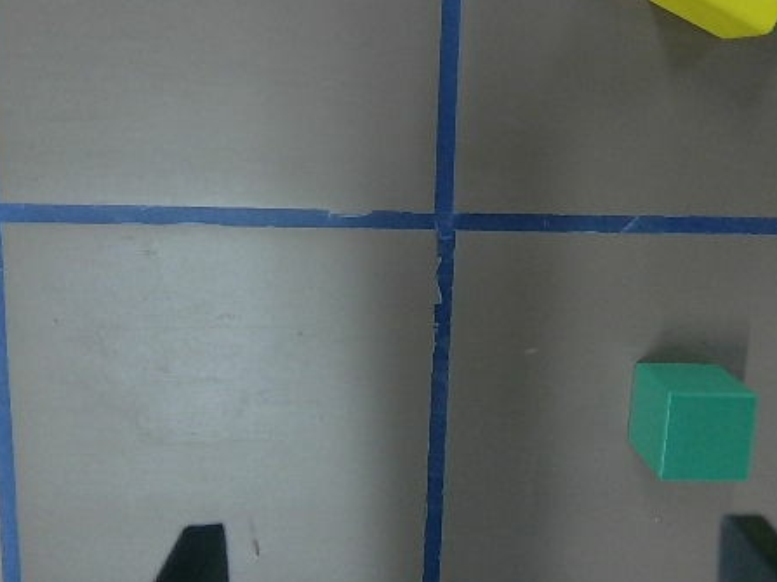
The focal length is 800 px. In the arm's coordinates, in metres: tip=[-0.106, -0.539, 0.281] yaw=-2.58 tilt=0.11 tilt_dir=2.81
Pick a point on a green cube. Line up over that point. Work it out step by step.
Green cube: pixel (690, 426)
Spot straight below the gripper: (391, 254)
Error right in the picture ~ 0.152 m
Error up in the picture ~ -0.086 m
Picture right, in the arm's axes = (cos(yaw), sin(yaw)) = (cos(-2.58), sin(-2.58)) = (-0.846, -0.533)
Picture up, in the arm's axes = (-sin(yaw), cos(yaw)) = (0.533, -0.846)
Move = error right * picture right + error up * picture up = 0.152 * (-0.846, -0.533) + (-0.086) * (0.533, -0.846) = (-0.174, -0.008) m
New position = tip + move = (-0.106, -0.539) + (-0.174, -0.008) = (-0.280, -0.547) m
Length of the move = sqrt((-0.174)**2 + (-0.008)**2) = 0.174 m
Lined up already (within 0.02 m)? 0.174 >= 0.02, so no
